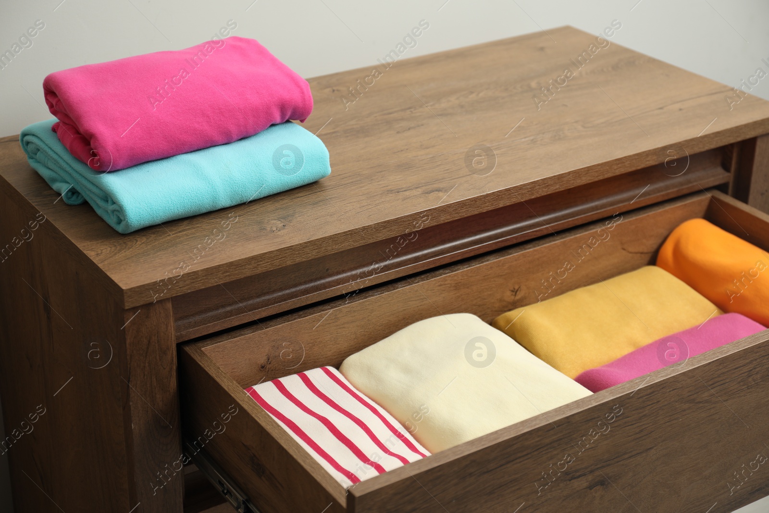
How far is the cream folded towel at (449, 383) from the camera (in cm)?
198.2
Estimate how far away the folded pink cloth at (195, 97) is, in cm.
195.5
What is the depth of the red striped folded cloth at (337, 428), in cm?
191.2
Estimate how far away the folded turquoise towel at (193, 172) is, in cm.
194.2
